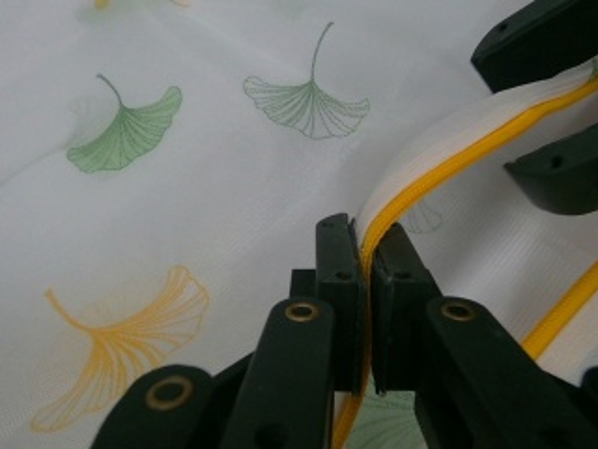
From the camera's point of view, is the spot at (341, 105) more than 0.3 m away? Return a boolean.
False
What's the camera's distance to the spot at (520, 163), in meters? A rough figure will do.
~0.10 m.
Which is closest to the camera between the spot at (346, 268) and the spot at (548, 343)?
The spot at (346, 268).
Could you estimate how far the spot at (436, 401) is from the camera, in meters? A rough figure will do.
~0.06 m.
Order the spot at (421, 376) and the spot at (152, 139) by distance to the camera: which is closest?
The spot at (421, 376).
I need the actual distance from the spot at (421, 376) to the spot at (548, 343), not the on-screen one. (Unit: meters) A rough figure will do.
~0.07 m.
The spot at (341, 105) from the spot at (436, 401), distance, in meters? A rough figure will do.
~0.13 m.
